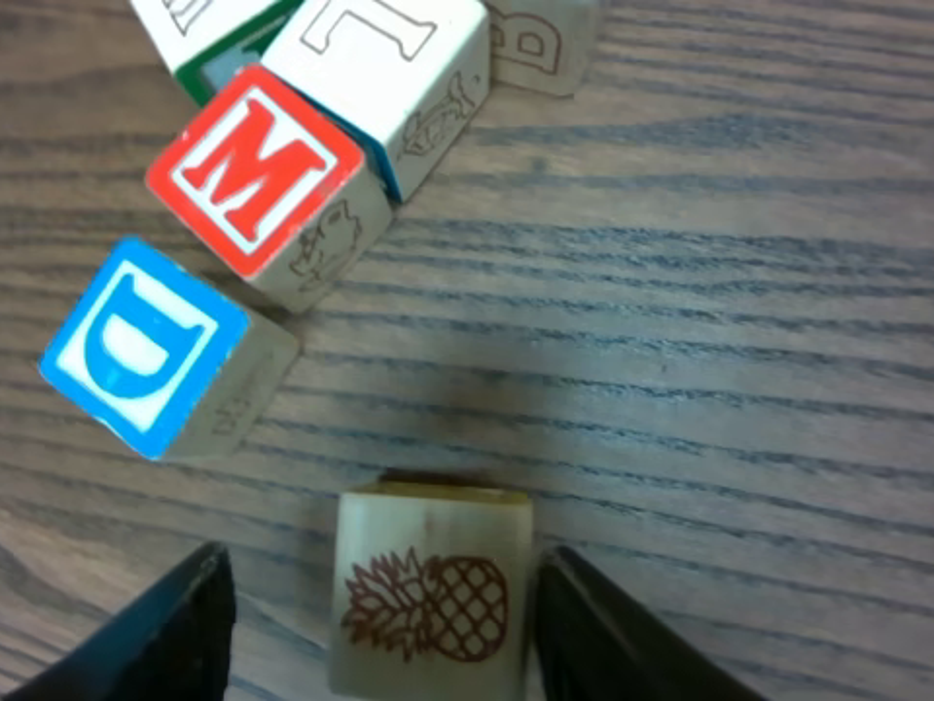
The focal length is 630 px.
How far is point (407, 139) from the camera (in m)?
0.114
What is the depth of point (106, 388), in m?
0.109
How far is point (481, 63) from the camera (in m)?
0.120
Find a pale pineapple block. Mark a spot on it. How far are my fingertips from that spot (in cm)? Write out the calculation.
Where the fingertips would meet: pixel (380, 580), depth ≈ 9.5 cm
Pale pineapple block: pixel (432, 542), depth ≈ 9.4 cm
Forward = object depth - fingertip depth = 9.4 - 9.5 = -0.1 cm
Right of the fingertips ≈ 0.8 cm
Down from the fingertips ≈ -0.6 cm
Distance = sqrt(forward^2 + right^2 + down^2) = sqrt((-0.1)^2 + 0.8^2 + (-0.6)^2) = 1.0 cm
